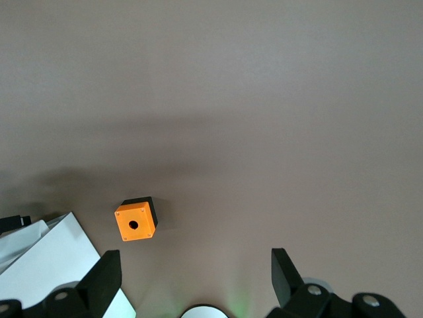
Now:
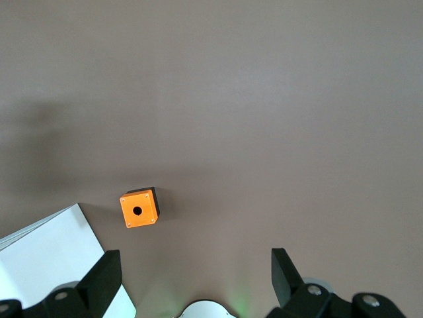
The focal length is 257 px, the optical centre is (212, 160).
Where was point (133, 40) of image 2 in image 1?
[123, 36]
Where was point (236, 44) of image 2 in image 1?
[241, 42]
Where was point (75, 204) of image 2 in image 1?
[69, 212]
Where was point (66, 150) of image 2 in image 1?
[56, 158]
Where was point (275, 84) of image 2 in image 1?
[284, 89]
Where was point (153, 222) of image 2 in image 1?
[150, 236]
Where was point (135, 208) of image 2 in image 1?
[131, 222]
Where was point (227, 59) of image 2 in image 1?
[230, 60]
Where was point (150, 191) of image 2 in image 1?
[146, 203]
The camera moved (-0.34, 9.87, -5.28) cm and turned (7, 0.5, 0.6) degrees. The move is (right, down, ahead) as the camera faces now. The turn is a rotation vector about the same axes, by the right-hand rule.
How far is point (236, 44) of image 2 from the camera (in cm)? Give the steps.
Same point in image 1: (241, 42)
Lens distortion: small
Without the rotation = (241, 42) rotated by (-7, -0.5, -0.6) degrees = (236, 78)
Shift in y = 78 - 44 = 34 px
Pixels from centre = 78 - 160 = -82 px
Depth = (focal length × move down - pixels from centre × move ahead) / shift = (257 × 9.87 - (-82) × (-5.28)) / 34 = (2536.59 - 432.96) / 34 = 2103.63 / 34 = 61.9 cm
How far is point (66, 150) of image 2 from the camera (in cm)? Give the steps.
Same point in image 1: (56, 158)
Lens distortion: small
Without the rotation = (56, 158) rotated by (-7, -0.5, -0.6) degrees = (52, 191)
Shift in y = 191 - 150 = 41 px
Pixels from centre = 191 - 160 = 31 px
Depth = (focal length × move down - pixels from centre × move ahead) / shift = (257 × 9.87 - 31 × (-5.28)) / 41 = (2536.59 - (-163.68)) / 41 = 2700.27 / 41 = 65.9 cm
